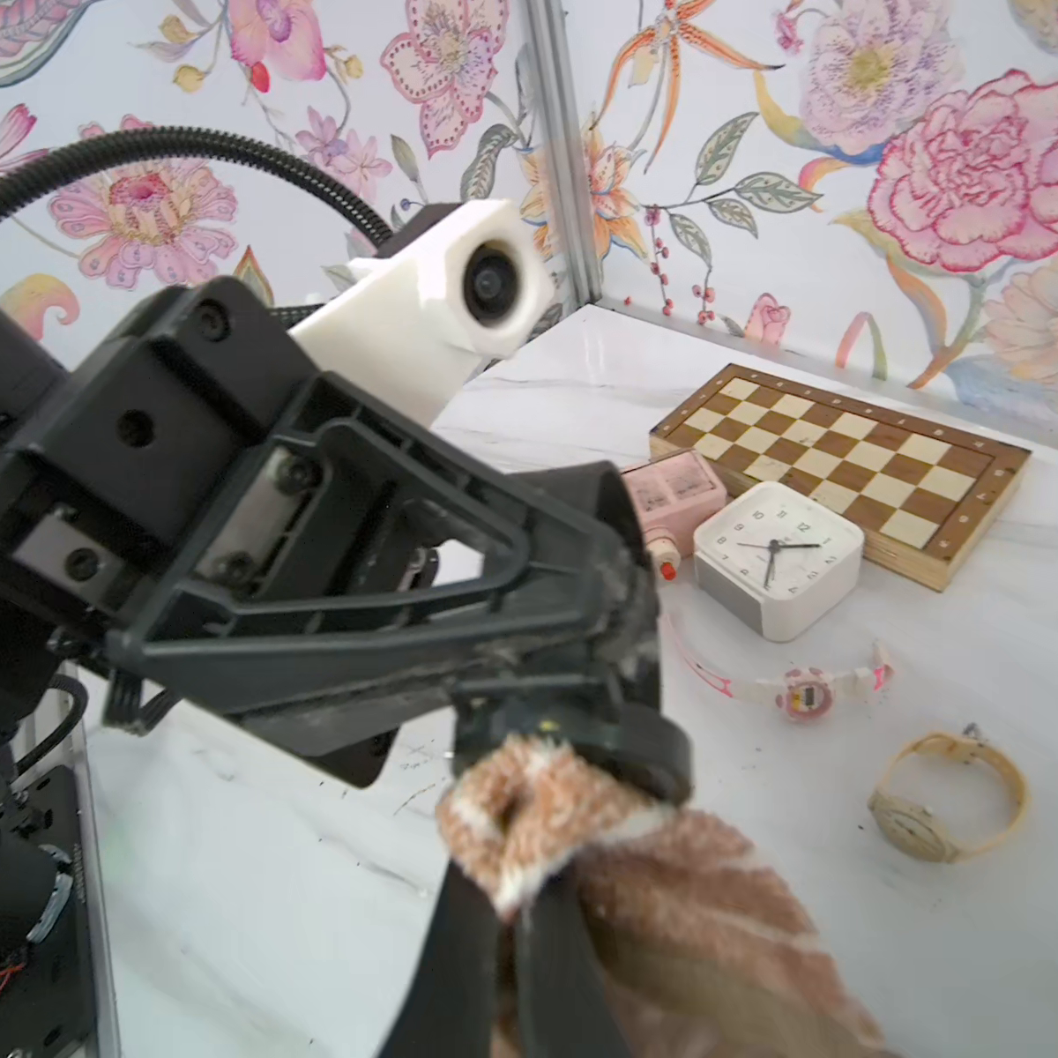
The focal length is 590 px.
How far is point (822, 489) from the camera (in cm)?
44.0
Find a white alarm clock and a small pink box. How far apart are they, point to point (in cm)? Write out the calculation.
White alarm clock: pixel (775, 548), depth ≈ 40.6 cm
Small pink box: pixel (674, 490), depth ≈ 44.3 cm
Gap in the image plane ≈ 7.0 cm
Depth gap = 44.3 − 40.6 = 3.7 cm
Distance = √(gap in the image plane² + depth gap²) = √(7.0² + 3.7²) = 7.9 cm
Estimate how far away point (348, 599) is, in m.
0.10
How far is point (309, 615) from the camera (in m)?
0.10
